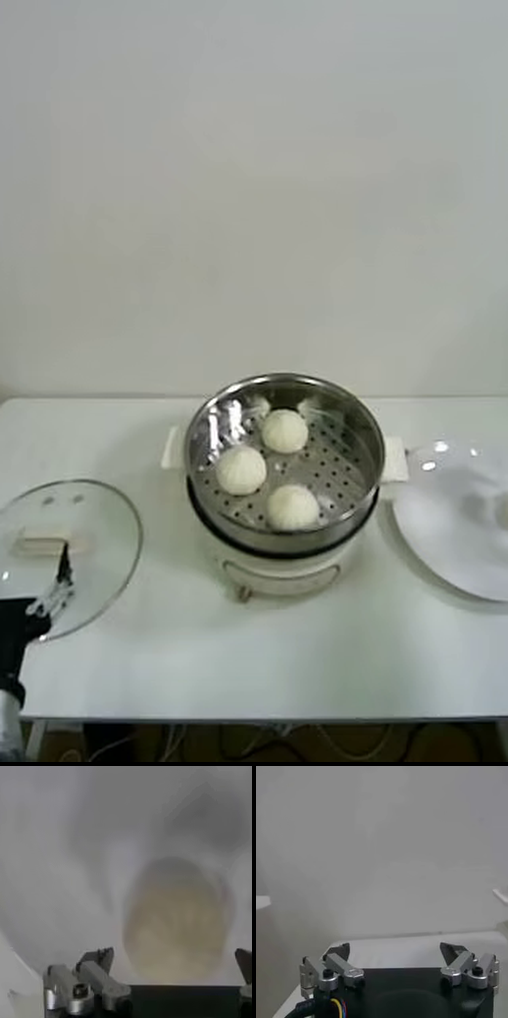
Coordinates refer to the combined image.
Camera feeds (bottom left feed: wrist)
Input: Compute the depth of the baozi at <176, 932> in camera coordinates.
Output: 0.260 metres
Input: Estimate how far the baozi at <176, 932> lies from pixel <6, 974> in the physical scene.
Output: 0.139 metres
Input: Camera-to-pixel <178, 932> range?
Output: 0.260 metres
Input: Please give distance of pixel <9, 962> from pixel <132, 837>.
Output: 0.139 metres
Input: Checking: how far is pixel <132, 837> from my camera right now?
Output: 0.248 metres
Input: From where this photo was taken, how far away is pixel <6, 974>?
Output: 0.272 metres
Input: Camera-to-pixel <234, 979> range?
Output: 0.269 metres
Input: depth of pixel <9, 962>
Output: 0.270 metres
